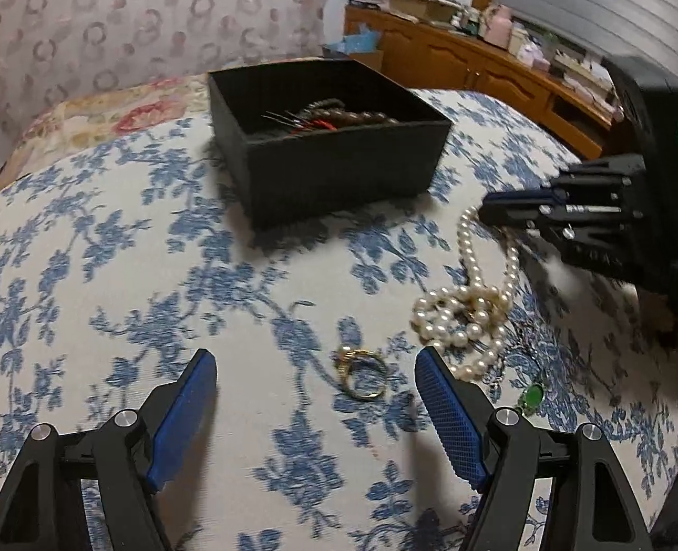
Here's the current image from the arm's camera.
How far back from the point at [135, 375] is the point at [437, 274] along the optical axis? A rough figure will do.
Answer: 6 cm
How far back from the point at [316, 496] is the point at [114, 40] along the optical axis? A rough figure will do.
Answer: 100 cm
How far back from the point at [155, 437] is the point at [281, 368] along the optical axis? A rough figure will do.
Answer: 7 cm
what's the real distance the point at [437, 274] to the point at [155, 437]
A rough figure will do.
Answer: 15 cm
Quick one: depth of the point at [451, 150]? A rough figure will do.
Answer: 26 cm
